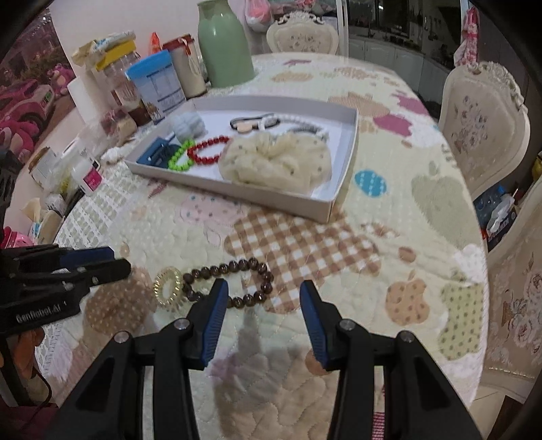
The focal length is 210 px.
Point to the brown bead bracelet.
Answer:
(234,281)

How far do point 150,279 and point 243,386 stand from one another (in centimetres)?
14.2

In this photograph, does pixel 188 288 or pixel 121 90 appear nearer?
pixel 188 288

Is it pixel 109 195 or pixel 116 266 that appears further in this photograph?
pixel 109 195

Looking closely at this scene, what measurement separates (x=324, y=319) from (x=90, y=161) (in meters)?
0.497

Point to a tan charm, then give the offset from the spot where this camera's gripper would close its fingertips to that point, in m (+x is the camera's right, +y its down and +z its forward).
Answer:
[246, 124], offset (-0.026, -0.209, 0.172)

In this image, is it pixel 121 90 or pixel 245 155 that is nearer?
pixel 245 155

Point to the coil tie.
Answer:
[168, 286]

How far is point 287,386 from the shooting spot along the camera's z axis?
0.418 feet

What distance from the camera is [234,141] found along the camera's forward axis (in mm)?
236

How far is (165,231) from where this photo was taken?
0.740 feet

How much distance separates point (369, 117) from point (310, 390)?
1.305 ft

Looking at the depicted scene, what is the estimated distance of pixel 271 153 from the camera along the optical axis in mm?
221

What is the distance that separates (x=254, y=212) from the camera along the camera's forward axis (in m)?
0.218

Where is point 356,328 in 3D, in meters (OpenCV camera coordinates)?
(0.039, 0.040, 0.071)

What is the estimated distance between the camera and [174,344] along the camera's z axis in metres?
0.064

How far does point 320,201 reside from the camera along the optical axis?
172mm

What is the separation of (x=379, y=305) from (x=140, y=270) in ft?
0.800

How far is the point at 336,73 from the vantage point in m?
0.441

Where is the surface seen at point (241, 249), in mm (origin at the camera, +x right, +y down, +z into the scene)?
(-19, 17, 197)
